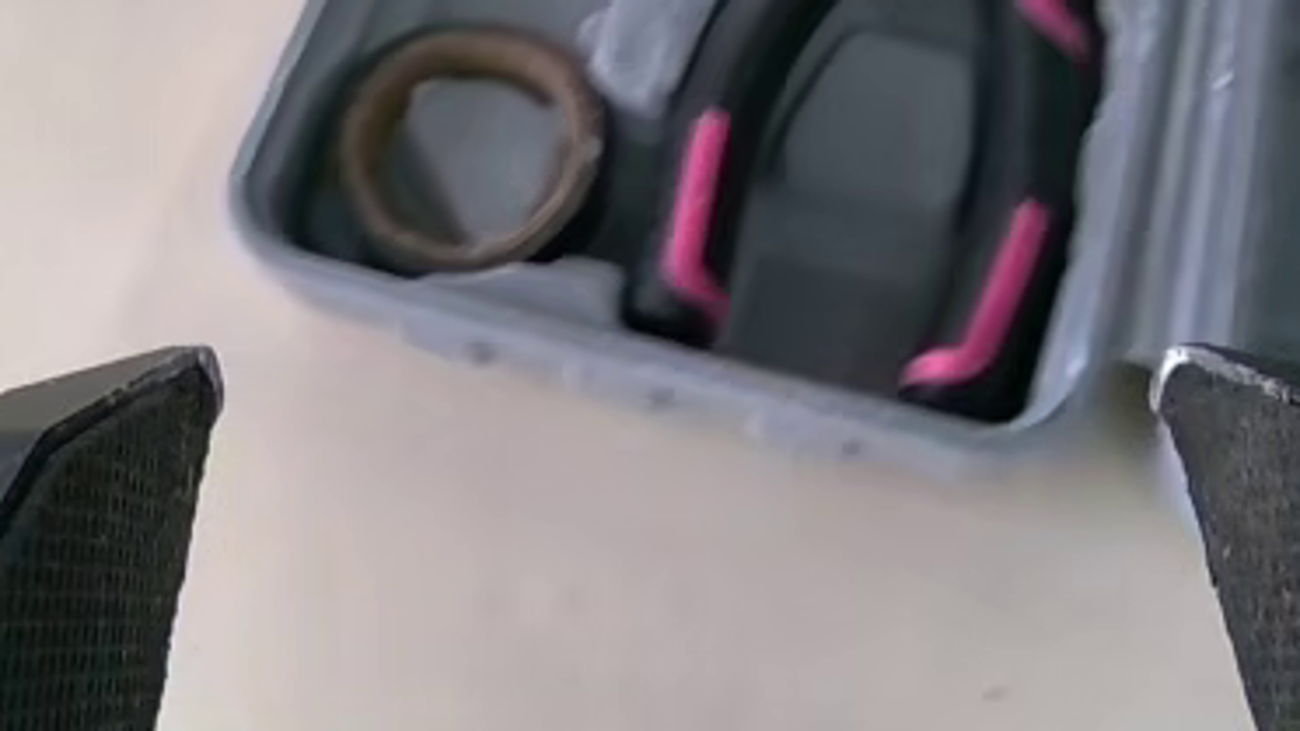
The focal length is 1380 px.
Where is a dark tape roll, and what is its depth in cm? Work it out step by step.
Position in the image: (529, 61)
Edges: (337, 148), (602, 148)
Span in the image = 602 - 337 = 265 px
True span: about 3.9 cm
Distance = focal length * true span / span in the image = 1380 * 3.9 / 265 = 20.3 cm
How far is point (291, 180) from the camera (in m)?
0.201
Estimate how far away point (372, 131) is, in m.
0.206
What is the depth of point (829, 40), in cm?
21.6
